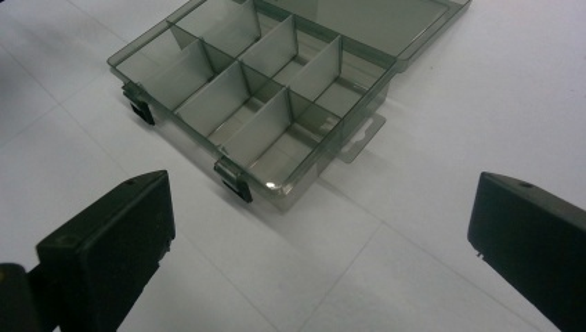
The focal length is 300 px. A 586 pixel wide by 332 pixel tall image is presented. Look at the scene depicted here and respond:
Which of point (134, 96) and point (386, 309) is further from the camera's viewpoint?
point (134, 96)

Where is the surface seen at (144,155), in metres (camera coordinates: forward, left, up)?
(0.249, 0.123, 0.008)

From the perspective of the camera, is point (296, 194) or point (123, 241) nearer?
point (123, 241)

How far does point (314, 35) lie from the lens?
0.24m

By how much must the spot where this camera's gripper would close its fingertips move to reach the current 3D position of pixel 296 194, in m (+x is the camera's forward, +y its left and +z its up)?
(0.088, 0.006, -0.013)

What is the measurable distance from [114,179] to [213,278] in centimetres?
12.1

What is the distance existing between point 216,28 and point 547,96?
0.27 meters

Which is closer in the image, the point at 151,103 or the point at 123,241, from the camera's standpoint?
the point at 123,241

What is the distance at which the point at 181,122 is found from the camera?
206 millimetres

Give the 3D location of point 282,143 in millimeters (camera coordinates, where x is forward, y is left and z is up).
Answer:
(235, 8, 17)

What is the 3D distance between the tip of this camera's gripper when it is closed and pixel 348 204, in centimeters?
10.1

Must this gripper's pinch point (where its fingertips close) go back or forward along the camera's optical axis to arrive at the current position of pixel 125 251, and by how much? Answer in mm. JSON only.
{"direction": "back", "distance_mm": 46}

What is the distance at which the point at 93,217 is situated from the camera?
0.06 metres

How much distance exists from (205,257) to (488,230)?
16.9 centimetres

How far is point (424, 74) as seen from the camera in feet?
0.83

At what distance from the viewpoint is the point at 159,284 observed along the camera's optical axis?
196 mm

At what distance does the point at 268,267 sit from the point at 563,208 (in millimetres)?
157

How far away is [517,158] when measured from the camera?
0.21 metres

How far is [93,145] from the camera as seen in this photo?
26.1 cm

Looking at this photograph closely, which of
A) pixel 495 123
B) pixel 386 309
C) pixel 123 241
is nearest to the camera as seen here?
pixel 123 241

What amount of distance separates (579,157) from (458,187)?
85 mm

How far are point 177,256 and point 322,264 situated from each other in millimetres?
98

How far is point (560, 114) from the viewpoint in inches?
8.66

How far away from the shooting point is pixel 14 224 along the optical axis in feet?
0.76

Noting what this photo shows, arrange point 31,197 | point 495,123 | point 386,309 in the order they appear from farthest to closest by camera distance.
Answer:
point 31,197, point 495,123, point 386,309

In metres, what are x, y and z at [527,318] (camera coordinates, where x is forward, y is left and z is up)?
(0.163, -0.128, -0.084)

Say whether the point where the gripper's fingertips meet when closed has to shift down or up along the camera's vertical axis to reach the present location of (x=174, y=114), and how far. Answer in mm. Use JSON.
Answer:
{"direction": "up", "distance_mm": 42}
